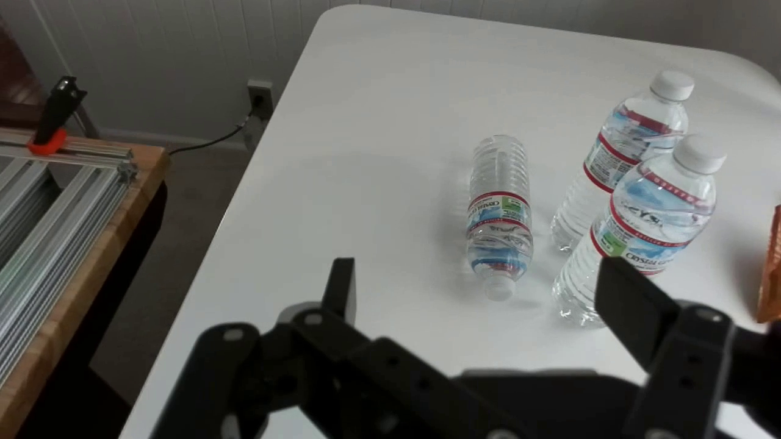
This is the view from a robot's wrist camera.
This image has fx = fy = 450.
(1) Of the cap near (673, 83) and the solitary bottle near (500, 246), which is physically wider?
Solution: The solitary bottle.
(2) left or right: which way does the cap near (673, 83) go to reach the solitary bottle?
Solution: Left.
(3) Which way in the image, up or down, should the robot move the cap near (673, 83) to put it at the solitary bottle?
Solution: Down.
